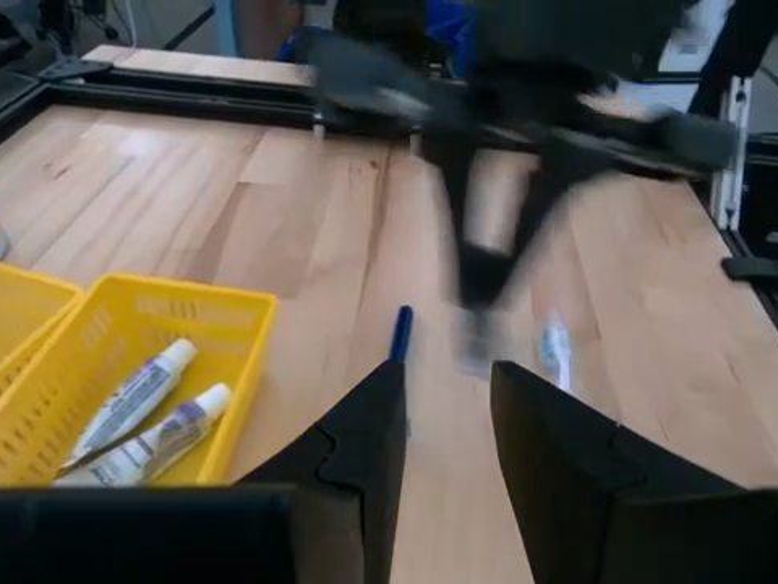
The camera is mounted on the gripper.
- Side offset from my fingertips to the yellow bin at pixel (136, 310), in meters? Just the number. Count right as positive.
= -0.180
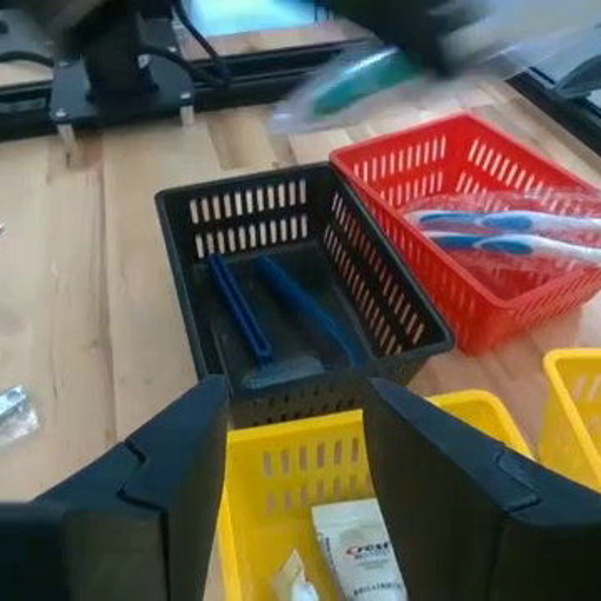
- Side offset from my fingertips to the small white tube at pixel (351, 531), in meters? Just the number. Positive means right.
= 0.027
